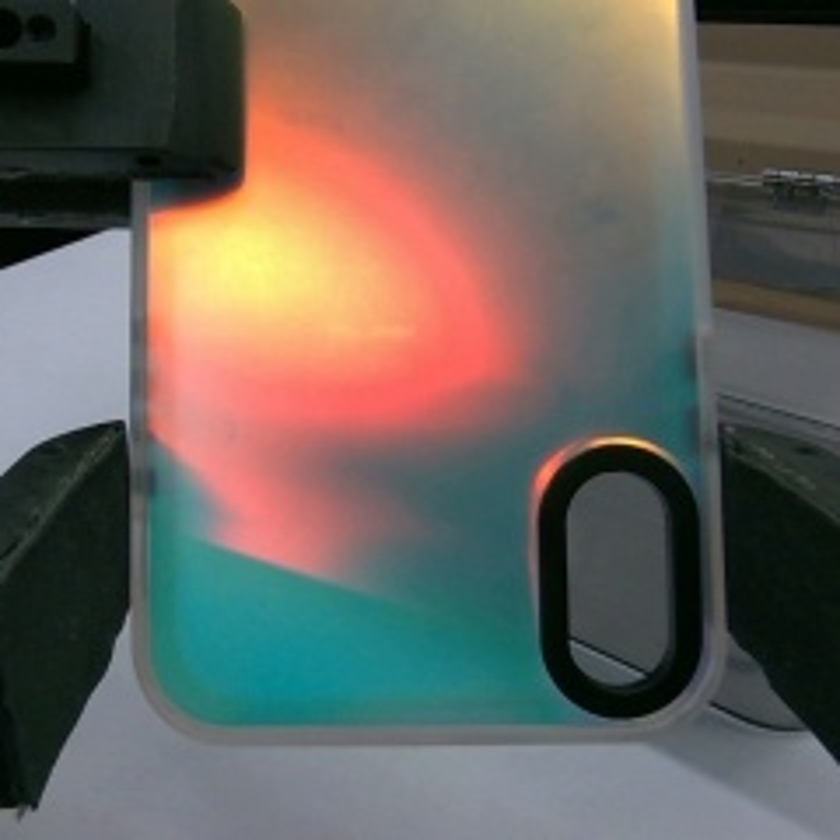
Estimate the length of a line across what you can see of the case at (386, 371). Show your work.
Physical span ≈ 6.8 cm
Edge pixels: (138, 371), (698, 371)
Span in pixels = 698 - 138 = 560 px
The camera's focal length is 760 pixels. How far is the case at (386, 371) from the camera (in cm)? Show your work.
Depth = focal length * physical span / span in pixels = 760 * 6.8 / 560 = 9.2 cm
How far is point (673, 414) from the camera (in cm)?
9.2
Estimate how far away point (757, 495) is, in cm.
8.4
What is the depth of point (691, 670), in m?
0.088
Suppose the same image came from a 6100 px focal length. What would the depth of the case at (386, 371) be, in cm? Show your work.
Depth = focal length * physical span / span in pixels = 6100 * 6.8 / 560 = 74.1 cm
